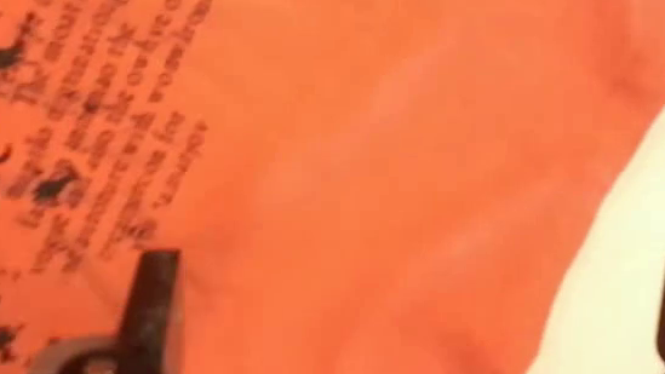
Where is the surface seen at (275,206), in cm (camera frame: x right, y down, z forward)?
(-1.9, 0.6, 29.4)

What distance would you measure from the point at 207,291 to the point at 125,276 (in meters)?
0.028

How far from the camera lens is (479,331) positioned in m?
0.330

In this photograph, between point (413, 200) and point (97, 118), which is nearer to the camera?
point (97, 118)

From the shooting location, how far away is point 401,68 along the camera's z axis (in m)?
0.297

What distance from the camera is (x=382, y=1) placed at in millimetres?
289

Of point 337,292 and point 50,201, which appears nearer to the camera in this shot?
point 50,201

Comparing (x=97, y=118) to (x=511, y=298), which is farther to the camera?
(x=511, y=298)

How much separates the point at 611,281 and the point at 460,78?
0.103 m

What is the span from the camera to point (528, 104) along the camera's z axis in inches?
12.40

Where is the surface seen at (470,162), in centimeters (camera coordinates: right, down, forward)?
(4.7, -0.8, 31.3)

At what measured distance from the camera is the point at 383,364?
32.1 centimetres

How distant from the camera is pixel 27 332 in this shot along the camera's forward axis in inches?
10.91

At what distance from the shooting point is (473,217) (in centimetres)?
31.9

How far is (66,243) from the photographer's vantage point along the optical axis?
0.900 ft

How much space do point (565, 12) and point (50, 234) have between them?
18.7cm

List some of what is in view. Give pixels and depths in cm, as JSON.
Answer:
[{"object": "T-shirt", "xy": [365, 67], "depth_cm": 29.3}]

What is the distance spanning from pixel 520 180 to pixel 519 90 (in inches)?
1.27
